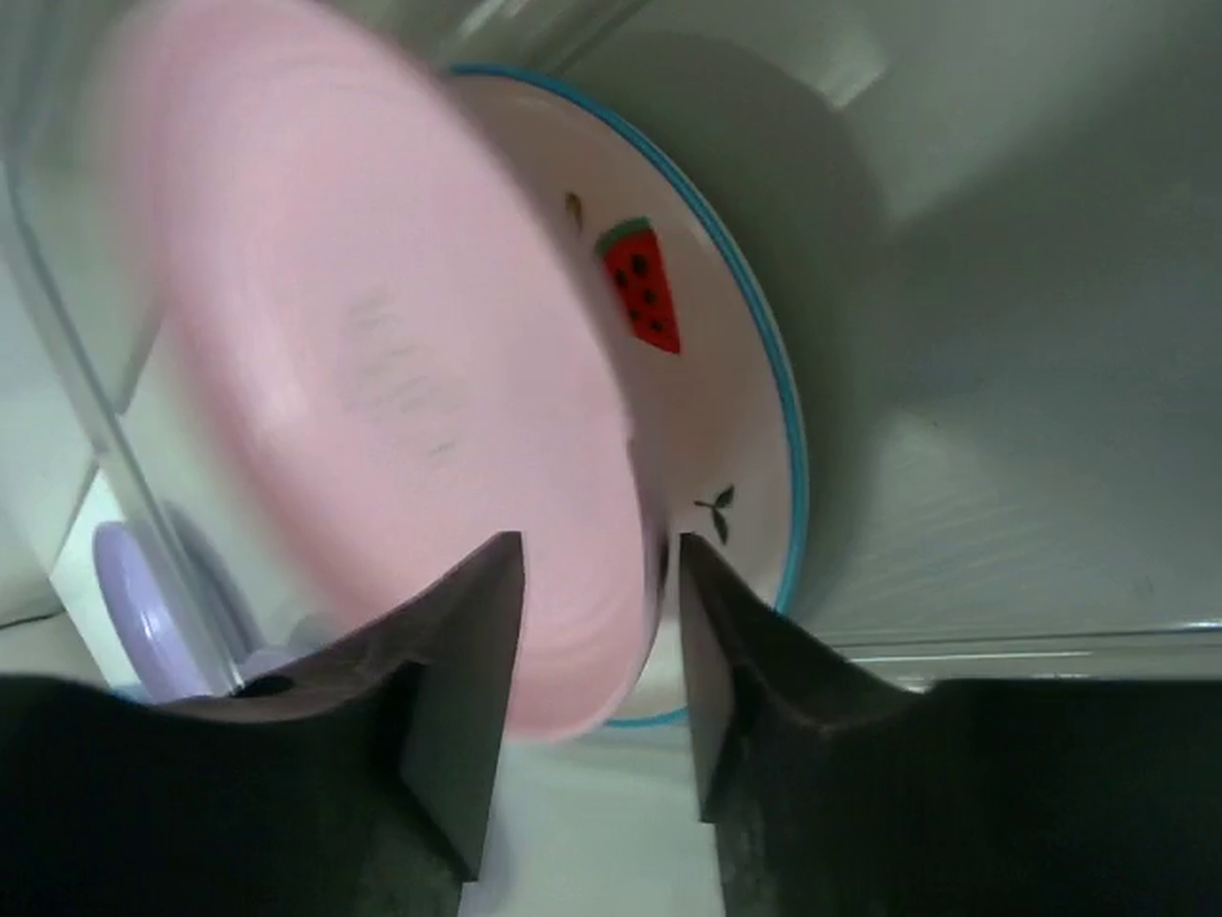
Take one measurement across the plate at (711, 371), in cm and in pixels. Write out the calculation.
Actual span ≈ 13.3 cm
Edges: (556, 80), (795, 575)
Span in pixels = sqrt((795 - 556)^2 + (575 - 80)^2) = 550 px
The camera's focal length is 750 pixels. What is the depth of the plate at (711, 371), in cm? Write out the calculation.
Distance = focal length * actual span / span in pixels = 750 * 13.3 / 550 = 18.1 cm
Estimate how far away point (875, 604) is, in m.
0.20
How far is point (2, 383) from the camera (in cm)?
46.1
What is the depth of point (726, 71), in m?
0.17
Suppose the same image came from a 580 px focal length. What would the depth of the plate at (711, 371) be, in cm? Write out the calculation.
Distance = focal length * actual span / span in pixels = 580 * 13.3 / 550 = 14.0 cm
